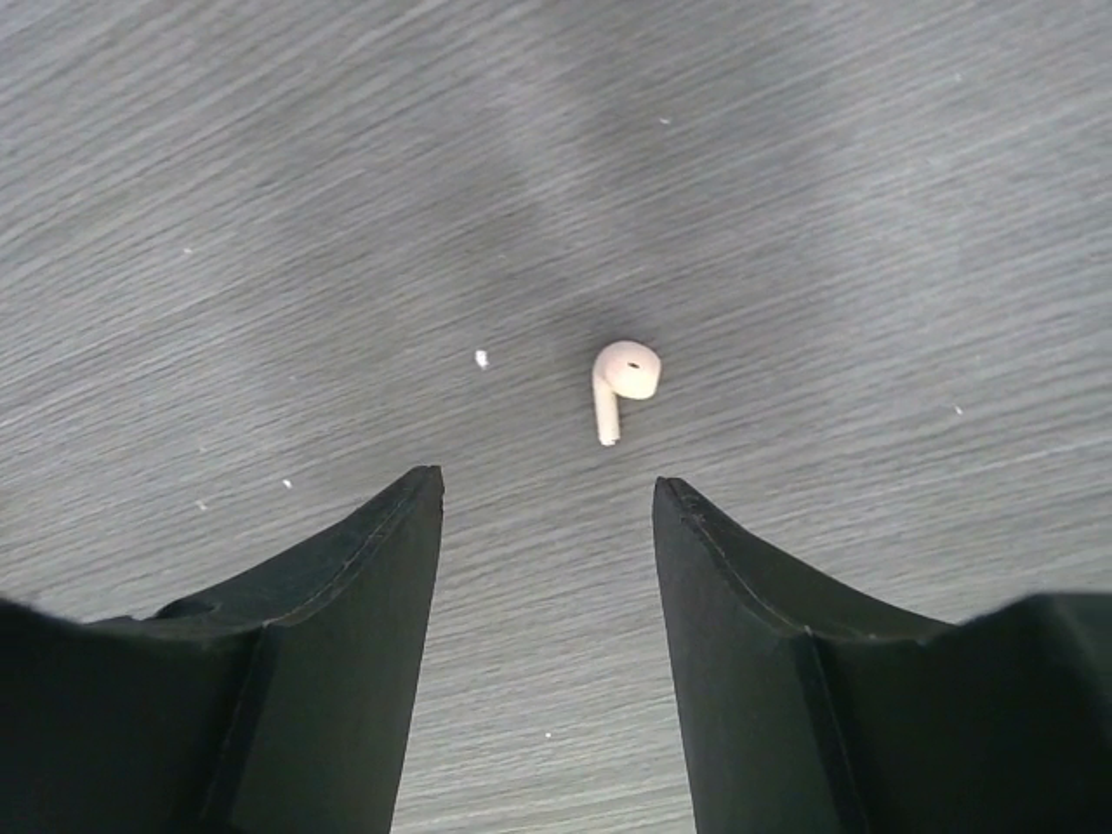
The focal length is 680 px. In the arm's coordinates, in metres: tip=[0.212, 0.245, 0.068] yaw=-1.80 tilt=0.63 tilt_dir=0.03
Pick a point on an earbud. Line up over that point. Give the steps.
Earbud: at (628, 369)
Spot straight below the gripper: (584, 428)
Gap right in the picture ≈ 0.012 m
Gap up in the picture ≈ 0.021 m
Picture right, in the arm's axes = (cos(yaw), sin(yaw)) = (cos(-1.80), sin(-1.80)) = (-0.227, -0.974)
Picture up, in the arm's axes = (-sin(yaw), cos(yaw)) = (0.974, -0.227)
Move = gap right · picture right + gap up · picture up = 0.012 · (-0.227, -0.974) + 0.021 · (0.974, -0.227) = (0.018, -0.016) m
Target = tip + move = (0.212, 0.245) + (0.018, -0.016) = (0.230, 0.229) m
Length of the move = √(0.018² + (-0.016)²) = 0.024 m
Lined up before the move (within 0.02 m)? 0.024 ≥ 0.02, so no
